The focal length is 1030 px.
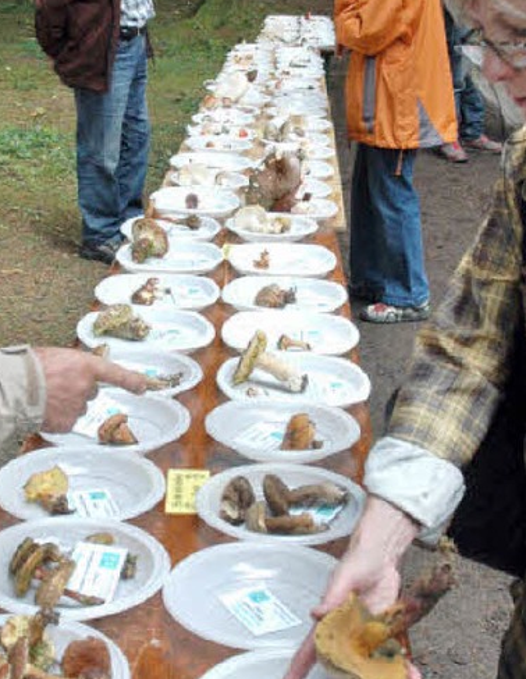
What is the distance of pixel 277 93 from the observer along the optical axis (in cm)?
736

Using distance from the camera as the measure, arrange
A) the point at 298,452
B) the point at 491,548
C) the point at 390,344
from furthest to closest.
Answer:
the point at 390,344 → the point at 298,452 → the point at 491,548

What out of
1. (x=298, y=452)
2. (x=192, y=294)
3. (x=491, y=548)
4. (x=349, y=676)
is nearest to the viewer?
(x=349, y=676)

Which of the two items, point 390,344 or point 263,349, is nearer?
point 263,349

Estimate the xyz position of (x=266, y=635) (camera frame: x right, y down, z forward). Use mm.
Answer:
(6, 557, 1957)

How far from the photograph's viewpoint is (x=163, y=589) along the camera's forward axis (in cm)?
204

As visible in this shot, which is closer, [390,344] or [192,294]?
[192,294]

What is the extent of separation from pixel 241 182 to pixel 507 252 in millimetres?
3399

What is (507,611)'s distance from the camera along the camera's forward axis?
149 inches

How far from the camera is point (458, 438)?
189 cm

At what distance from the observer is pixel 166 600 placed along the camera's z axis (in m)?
2.00

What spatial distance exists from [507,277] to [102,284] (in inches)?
82.7

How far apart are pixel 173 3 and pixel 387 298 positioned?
12593mm

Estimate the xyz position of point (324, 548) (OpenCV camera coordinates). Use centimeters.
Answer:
(13, 45, 221)

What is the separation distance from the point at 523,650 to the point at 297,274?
2.16 m

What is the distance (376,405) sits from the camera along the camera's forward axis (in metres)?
5.09

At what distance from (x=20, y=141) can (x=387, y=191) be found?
186 inches

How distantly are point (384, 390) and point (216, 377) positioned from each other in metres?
2.43

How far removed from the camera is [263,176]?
4752mm

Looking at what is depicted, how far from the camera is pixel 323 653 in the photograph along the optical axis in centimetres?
162

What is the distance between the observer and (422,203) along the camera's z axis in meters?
8.44

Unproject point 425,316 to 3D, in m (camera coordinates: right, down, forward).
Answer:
(0.96, -0.14, 6.15)

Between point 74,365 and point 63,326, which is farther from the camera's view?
point 63,326
